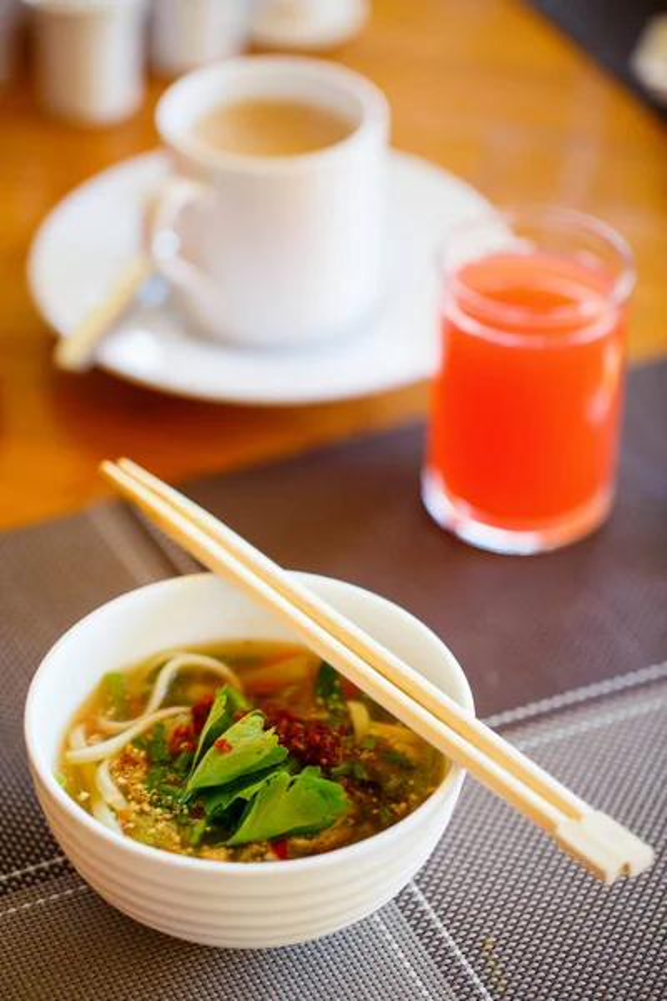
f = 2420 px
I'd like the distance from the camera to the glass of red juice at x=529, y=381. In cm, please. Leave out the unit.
75.7
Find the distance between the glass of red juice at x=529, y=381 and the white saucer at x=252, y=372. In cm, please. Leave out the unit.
10.5
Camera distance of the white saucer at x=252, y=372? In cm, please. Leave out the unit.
81.3
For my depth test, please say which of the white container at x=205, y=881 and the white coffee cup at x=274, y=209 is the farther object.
white coffee cup
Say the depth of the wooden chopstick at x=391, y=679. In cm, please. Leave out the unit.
61.1
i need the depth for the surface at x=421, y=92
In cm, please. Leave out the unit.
106.0
